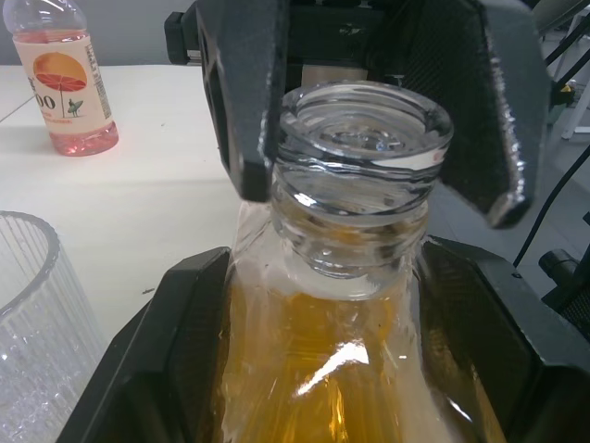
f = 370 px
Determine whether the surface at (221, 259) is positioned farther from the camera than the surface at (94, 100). No
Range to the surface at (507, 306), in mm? 61 mm
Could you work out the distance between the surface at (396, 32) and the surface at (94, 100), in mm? 335 mm
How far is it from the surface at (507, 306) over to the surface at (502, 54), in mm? 43 mm
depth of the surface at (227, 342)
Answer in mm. 79 mm
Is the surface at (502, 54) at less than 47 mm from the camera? No
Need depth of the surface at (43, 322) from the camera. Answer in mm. 112 mm
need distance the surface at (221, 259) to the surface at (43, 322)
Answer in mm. 71 mm
